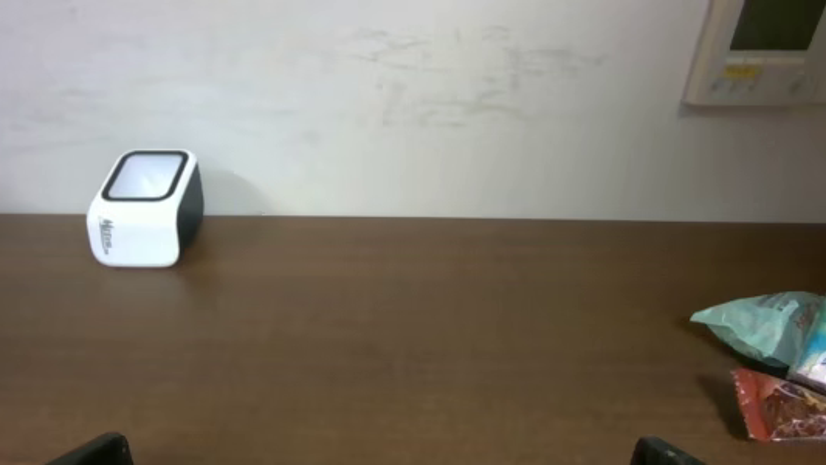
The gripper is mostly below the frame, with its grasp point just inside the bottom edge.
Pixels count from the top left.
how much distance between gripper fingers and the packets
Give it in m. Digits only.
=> 0.384
